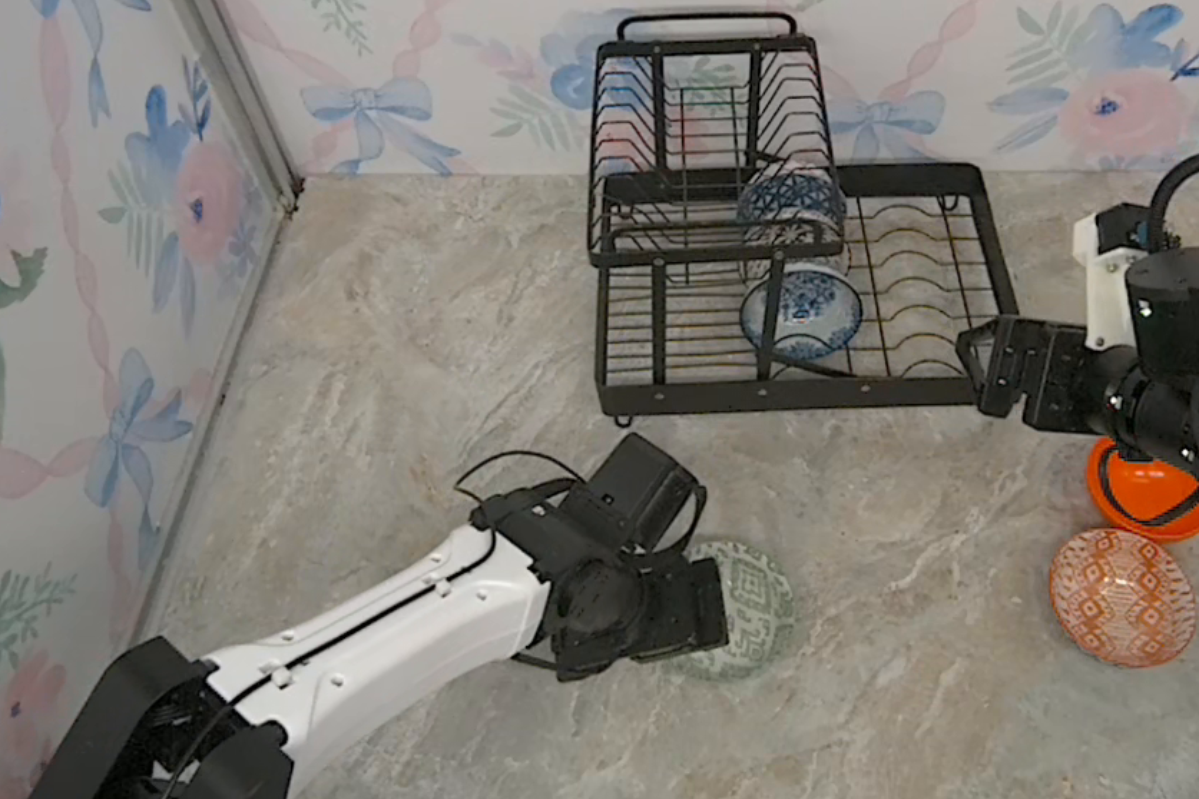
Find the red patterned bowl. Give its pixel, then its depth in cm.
(1120, 594), 90.4 cm
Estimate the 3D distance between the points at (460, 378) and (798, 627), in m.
0.41
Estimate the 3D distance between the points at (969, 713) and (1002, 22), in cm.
66.5
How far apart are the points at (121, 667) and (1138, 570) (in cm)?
75.6
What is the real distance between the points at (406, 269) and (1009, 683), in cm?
72.6
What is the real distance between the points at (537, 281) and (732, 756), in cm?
52.6
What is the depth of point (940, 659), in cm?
88.7
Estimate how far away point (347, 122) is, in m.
1.20
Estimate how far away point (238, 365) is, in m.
1.13
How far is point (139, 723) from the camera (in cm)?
43.5
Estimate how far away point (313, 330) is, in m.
1.10
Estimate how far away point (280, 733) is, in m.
0.45
